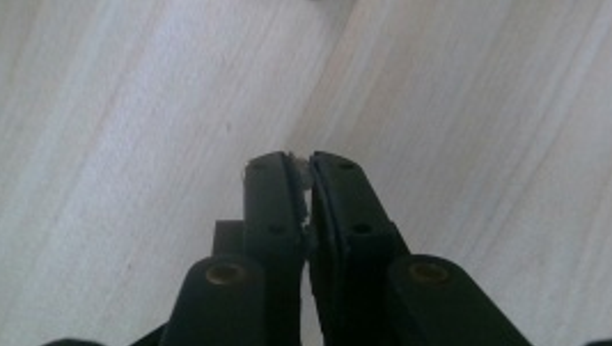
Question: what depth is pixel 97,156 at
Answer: 12.6 centimetres.

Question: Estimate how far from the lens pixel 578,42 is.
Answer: 14.4 centimetres.

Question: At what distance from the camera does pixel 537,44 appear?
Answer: 14.3 centimetres.

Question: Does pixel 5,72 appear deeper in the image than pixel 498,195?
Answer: No.

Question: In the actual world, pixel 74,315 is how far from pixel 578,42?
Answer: 15.5 centimetres.

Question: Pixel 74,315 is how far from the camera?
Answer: 12.6 centimetres.

